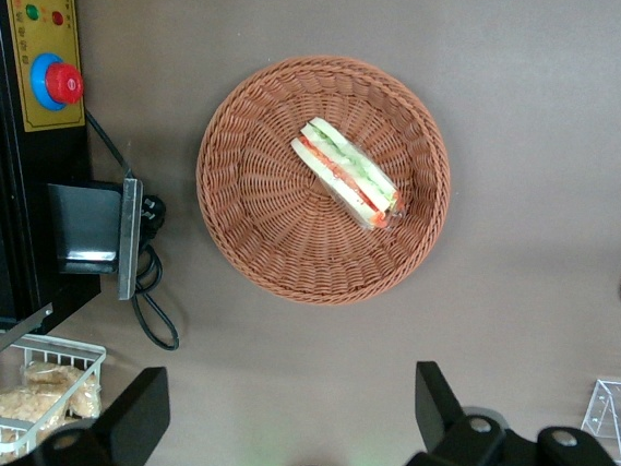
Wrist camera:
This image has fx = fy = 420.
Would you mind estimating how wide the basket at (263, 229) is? roughly 11.5in
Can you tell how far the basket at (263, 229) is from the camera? roughly 21.6in
